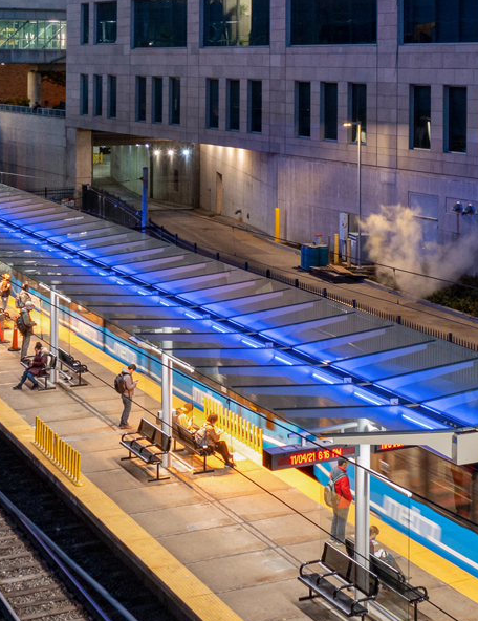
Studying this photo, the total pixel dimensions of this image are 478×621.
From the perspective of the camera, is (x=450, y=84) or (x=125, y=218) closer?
(x=450, y=84)

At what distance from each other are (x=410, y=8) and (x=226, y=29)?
524 inches

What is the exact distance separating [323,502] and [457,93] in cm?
2354

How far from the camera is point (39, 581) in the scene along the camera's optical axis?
18792 millimetres

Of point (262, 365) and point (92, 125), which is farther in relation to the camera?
point (92, 125)

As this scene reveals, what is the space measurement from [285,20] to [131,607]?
3500 cm

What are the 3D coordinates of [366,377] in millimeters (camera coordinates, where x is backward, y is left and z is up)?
(-18373, -1986, -1035)

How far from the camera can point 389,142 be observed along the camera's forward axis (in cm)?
4281

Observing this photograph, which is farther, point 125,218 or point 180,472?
point 125,218

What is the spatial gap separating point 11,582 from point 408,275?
25888 mm

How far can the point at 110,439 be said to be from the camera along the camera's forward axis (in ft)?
81.5

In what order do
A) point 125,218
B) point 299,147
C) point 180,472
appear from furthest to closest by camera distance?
point 125,218, point 299,147, point 180,472

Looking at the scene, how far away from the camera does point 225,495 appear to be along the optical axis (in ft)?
69.1

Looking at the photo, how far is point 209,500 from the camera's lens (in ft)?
68.2

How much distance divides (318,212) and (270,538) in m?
29.8

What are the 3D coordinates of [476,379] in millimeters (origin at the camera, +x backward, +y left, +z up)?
(-17613, -3558, -1029)

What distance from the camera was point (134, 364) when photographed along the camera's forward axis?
25951 mm

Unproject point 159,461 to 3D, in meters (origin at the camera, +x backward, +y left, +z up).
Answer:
(-22.13, 1.47, -2.79)

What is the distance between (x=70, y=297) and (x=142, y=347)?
296 centimetres

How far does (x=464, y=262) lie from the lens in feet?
130

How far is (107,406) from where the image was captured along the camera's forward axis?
2743 centimetres

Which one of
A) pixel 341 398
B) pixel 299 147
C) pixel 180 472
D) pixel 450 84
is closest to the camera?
pixel 341 398

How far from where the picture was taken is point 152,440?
893 inches
